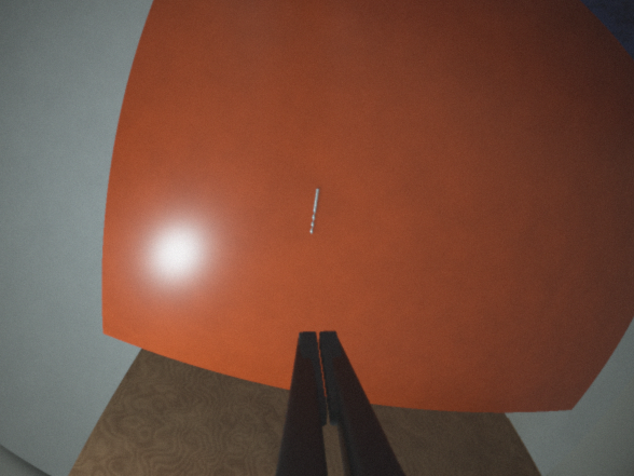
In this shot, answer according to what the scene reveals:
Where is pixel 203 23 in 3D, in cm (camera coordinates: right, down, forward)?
(-12.9, -25.9, 29.6)

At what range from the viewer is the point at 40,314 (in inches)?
55.10

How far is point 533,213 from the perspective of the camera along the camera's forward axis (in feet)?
1.320

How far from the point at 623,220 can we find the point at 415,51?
54.6cm

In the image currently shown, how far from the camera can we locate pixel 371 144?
0.360 meters

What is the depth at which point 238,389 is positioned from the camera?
27.11 inches

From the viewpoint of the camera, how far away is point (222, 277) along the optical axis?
401mm

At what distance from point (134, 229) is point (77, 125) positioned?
1.256 meters

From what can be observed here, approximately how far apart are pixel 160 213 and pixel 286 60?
24.5 cm

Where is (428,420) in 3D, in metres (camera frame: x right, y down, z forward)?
(0.338, 0.525, 0.771)

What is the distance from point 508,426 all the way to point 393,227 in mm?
959

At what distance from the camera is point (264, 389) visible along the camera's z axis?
0.720 meters

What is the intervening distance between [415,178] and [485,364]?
376 mm

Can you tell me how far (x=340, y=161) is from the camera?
14.33 inches

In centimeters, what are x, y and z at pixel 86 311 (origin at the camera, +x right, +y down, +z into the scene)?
(-130.7, 41.0, 141.0)

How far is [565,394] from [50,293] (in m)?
2.381

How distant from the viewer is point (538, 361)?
509mm

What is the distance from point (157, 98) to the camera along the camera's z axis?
32.1 cm
